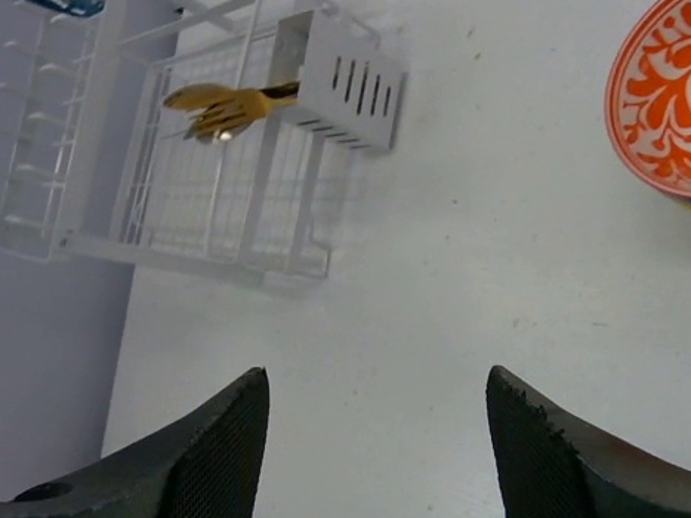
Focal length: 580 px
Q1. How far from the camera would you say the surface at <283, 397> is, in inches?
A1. Around 23in.

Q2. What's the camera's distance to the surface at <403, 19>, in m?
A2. Approximately 0.57m.

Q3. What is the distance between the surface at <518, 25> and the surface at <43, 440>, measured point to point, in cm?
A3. Looks like 81cm.

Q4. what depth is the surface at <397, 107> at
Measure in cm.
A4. The surface at <397, 107> sits about 56cm away.

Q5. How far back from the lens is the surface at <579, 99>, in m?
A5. Its depth is about 0.42m.

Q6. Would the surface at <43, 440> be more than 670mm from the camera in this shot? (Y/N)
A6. Y.

